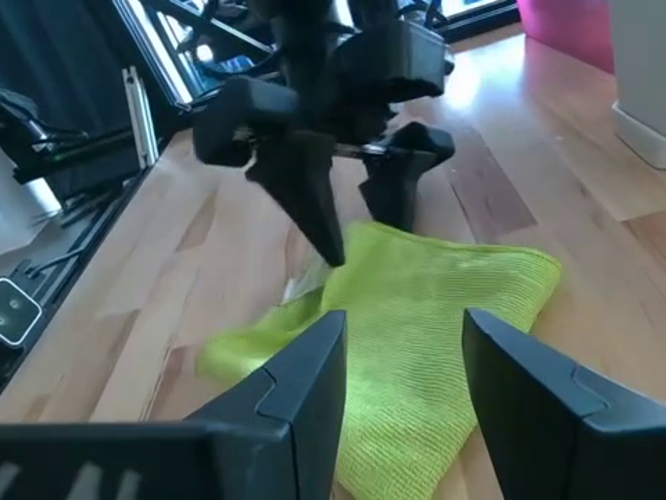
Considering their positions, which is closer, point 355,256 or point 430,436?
point 430,436

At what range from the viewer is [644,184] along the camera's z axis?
0.28 metres

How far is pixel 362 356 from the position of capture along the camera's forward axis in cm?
25.2

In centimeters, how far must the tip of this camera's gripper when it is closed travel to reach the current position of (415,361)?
13.6

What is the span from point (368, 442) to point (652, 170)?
26.3 cm

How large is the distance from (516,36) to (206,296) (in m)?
0.51

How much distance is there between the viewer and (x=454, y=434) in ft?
0.64

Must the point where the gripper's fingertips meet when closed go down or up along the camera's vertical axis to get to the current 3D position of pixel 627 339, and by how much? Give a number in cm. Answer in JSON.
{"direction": "down", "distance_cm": 2.4}

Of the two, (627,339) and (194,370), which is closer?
(627,339)

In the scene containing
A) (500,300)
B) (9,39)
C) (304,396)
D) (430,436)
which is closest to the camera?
(304,396)

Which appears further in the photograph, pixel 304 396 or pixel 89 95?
pixel 89 95

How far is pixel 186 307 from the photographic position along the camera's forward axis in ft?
1.14

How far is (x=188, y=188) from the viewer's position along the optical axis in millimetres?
530

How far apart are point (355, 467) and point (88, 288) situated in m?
0.33

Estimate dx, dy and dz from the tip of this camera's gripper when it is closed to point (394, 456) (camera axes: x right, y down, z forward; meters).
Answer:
(0.009, 0.073, 0.091)

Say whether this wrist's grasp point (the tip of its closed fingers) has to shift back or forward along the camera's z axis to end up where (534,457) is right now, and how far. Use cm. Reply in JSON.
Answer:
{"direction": "back", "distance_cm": 3.9}

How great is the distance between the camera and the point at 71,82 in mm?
2611

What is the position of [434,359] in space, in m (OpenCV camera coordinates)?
(0.053, 0.057, 0.231)

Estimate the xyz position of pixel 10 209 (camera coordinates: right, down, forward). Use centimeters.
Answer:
(-175.0, -22.2, 257.6)

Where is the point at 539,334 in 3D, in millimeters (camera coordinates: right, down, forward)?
(107, 44, 226)

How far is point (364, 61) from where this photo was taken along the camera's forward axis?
0.23 m

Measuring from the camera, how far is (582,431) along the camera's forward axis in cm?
5.5

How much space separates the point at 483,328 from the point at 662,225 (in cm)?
23.4

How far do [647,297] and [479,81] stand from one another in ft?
1.17

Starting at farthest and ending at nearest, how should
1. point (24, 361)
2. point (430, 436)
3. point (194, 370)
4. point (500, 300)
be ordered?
point (24, 361), point (194, 370), point (500, 300), point (430, 436)

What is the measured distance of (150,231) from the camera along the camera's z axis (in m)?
0.47

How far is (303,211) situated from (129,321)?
0.619 ft
